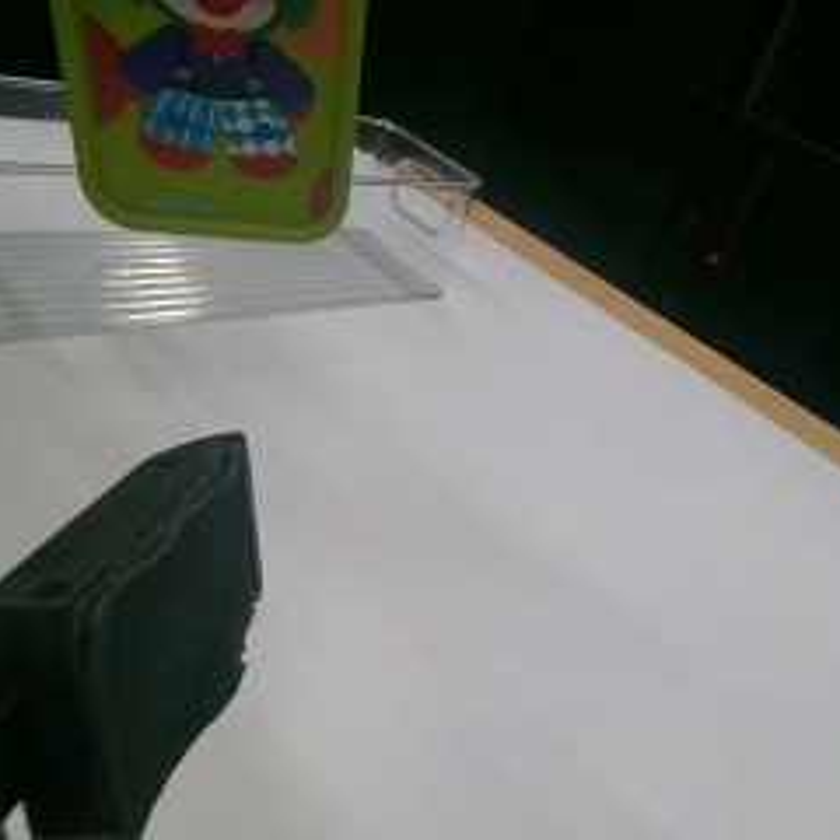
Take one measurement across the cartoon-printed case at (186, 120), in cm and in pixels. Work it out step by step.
Actual size ≈ 7.4 cm
Edges: (71, 120), (355, 120)
Size in the image = 355 - 71 = 284 px
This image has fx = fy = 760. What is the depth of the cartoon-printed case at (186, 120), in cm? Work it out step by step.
Distance from the camera = focal length · actual size / size in the image = 760 · 7.4 / 284 = 19.8 cm
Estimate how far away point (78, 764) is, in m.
0.061
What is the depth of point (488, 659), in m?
0.246
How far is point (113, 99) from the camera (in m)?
0.198
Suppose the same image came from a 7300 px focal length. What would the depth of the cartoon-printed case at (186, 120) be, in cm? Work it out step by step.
Distance from the camera = focal length · actual size / size in the image = 7300 · 7.4 / 284 = 190.2 cm
